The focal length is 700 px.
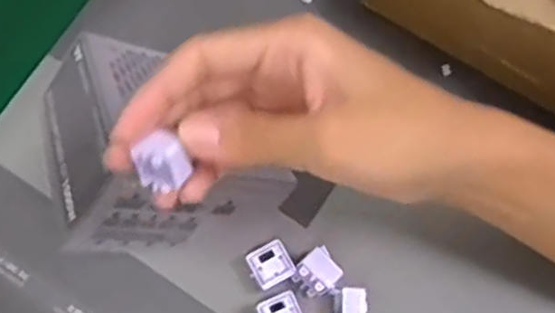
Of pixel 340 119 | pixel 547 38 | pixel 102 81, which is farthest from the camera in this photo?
pixel 102 81

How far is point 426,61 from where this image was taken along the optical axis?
1.332ft

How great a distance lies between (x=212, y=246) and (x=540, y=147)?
167mm

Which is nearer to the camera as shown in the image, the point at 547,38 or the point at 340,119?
the point at 340,119

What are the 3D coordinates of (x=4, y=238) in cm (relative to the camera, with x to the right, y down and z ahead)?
(-14.1, 4.2, 35.6)

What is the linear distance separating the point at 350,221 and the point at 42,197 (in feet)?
0.532

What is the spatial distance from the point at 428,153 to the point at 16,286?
216mm

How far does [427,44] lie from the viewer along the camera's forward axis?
0.405 m

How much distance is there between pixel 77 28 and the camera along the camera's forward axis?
0.390 m

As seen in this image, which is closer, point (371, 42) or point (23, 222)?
point (23, 222)

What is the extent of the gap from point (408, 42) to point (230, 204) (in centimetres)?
13.7

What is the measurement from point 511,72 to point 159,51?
19.1 centimetres

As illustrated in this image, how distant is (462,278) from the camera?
36.6 centimetres

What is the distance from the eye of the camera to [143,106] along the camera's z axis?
27.4 cm

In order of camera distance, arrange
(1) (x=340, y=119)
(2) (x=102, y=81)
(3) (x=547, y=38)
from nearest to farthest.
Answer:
(1) (x=340, y=119)
(3) (x=547, y=38)
(2) (x=102, y=81)

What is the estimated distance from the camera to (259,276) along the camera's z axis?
1.141 feet

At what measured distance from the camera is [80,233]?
0.360 metres

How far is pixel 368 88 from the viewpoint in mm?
275

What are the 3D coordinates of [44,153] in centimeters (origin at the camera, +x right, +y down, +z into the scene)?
(-12.3, -0.2, 36.8)

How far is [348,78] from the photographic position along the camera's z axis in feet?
0.902

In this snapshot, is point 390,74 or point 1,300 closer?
point 390,74

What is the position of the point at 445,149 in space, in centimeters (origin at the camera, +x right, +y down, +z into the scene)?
(6.5, -0.2, 27.8)
